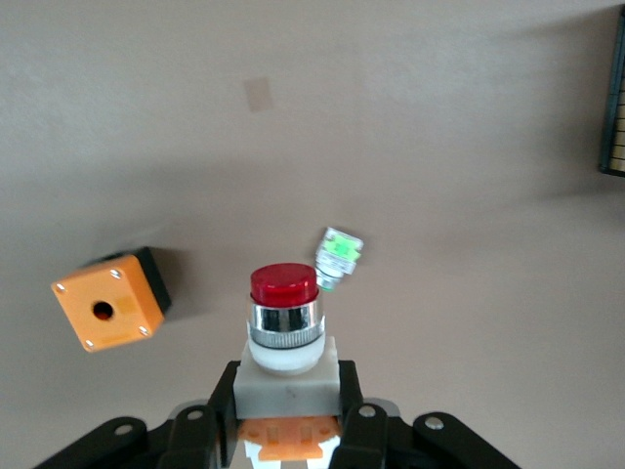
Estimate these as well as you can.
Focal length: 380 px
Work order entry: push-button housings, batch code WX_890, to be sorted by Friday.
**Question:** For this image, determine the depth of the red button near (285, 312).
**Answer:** About 12.4 cm

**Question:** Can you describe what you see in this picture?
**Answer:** My black gripper is holding a white part with a red-capped top above a plain grey surface, with an orange-faced box and a small white-and-green part lying nearby.

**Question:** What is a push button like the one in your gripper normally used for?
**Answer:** Switching a machine or circuit

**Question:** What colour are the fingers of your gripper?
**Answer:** Black

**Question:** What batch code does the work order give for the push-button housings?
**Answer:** The batch code is WX_890.

